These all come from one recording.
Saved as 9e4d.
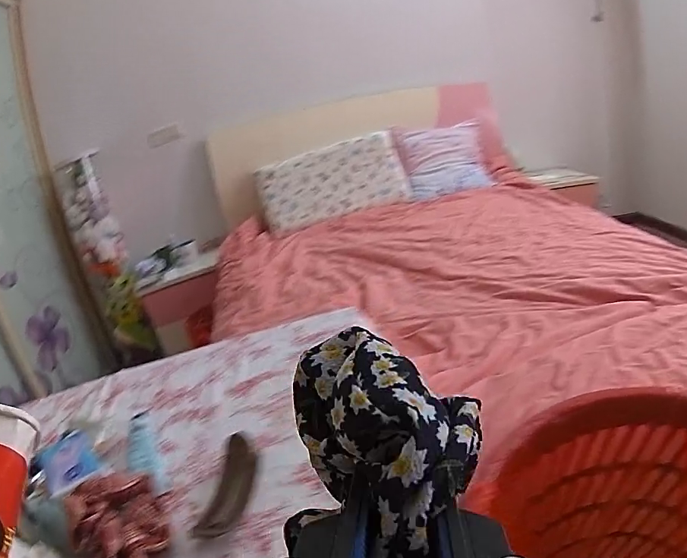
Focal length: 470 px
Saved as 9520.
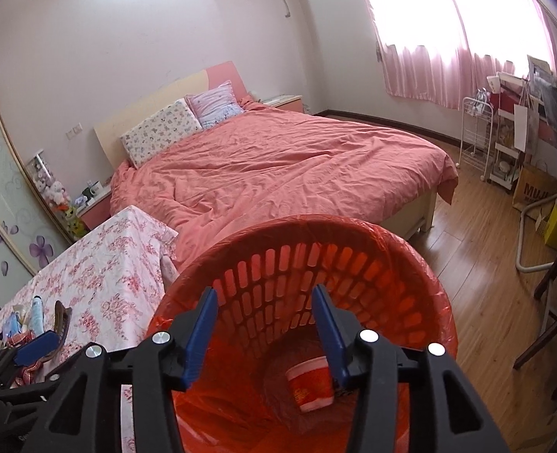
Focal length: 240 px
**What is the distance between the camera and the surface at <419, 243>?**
approx. 40.5 inches

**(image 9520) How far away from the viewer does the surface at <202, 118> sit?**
approx. 73.3 inches

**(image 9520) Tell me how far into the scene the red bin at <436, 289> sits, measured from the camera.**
approx. 6.1 inches

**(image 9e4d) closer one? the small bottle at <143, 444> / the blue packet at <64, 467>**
the blue packet

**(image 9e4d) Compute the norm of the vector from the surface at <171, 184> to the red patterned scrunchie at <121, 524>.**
approx. 87.7 inches

